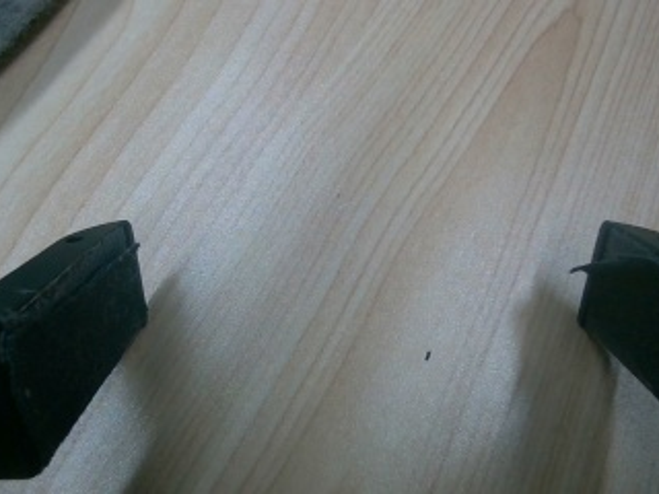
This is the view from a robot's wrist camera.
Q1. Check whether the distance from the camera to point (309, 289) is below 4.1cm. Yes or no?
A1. No

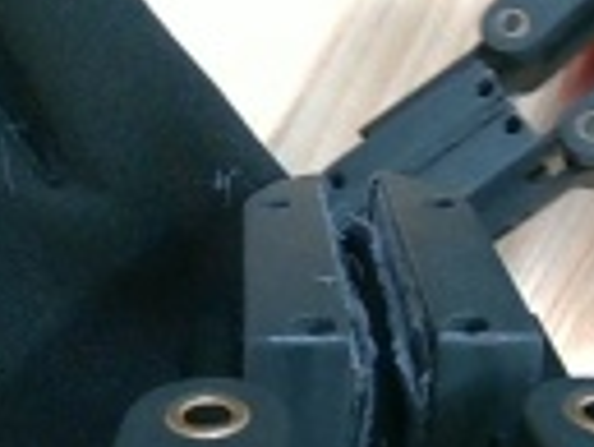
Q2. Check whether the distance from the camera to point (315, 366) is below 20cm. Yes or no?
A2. Yes

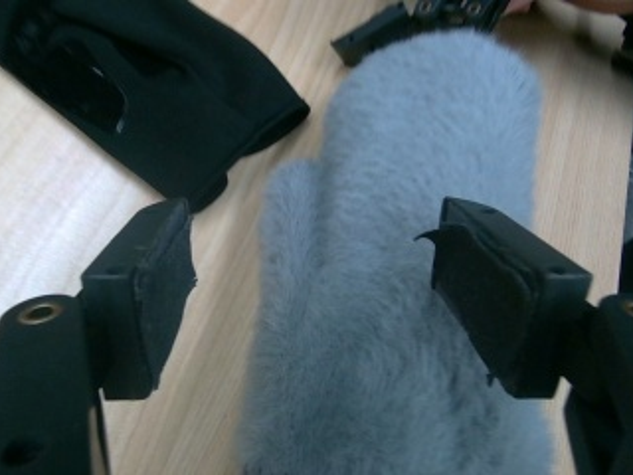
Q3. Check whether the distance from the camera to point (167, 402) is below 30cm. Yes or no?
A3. Yes

